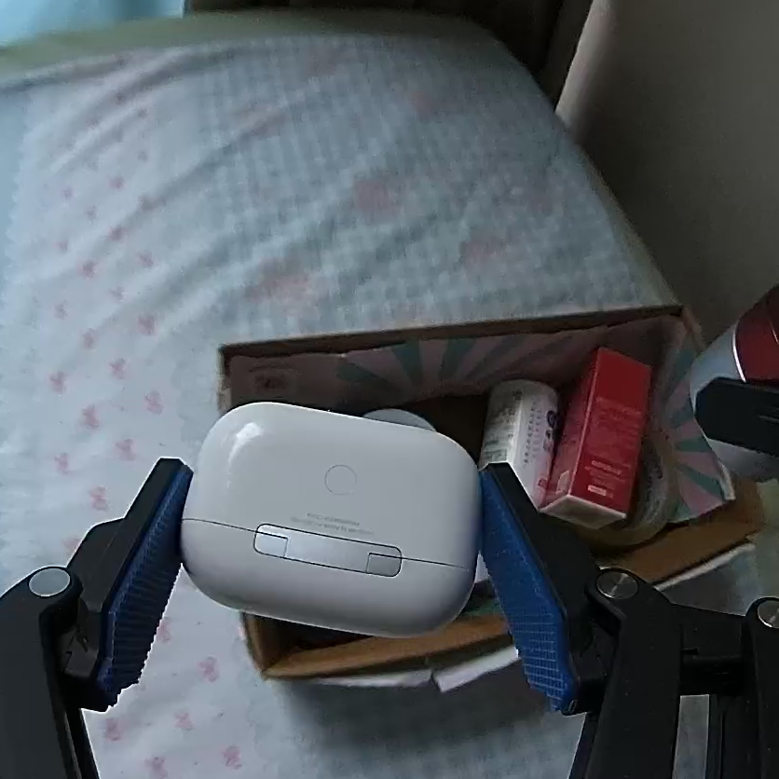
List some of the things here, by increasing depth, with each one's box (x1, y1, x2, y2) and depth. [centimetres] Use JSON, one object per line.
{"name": "red box", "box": [542, 347, 651, 528], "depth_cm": 30.1}
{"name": "white bottle", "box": [479, 380, 559, 506], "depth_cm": 35.2}
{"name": "cardboard box", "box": [219, 307, 763, 678], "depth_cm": 36.6}

